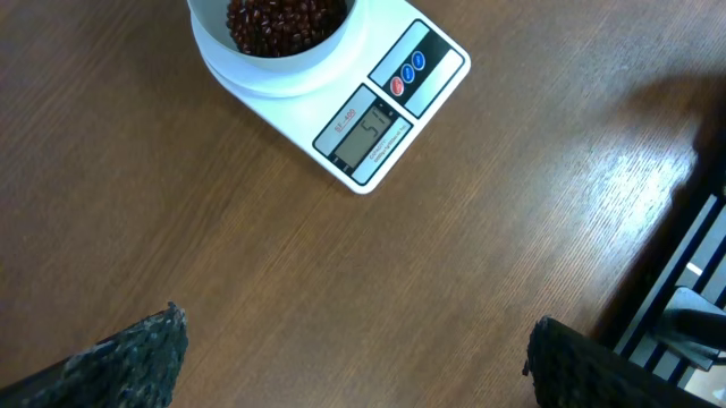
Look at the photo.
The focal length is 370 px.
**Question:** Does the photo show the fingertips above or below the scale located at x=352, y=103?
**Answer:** Below

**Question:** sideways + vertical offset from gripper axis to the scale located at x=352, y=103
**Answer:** Left: 1.0 centimetres, then up: 1.4 centimetres

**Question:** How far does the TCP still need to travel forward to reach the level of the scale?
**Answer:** About 23.8 centimetres

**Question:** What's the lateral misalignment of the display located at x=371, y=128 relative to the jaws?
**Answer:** Right: 0.6 centimetres

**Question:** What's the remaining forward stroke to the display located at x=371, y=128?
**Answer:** About 23.0 centimetres

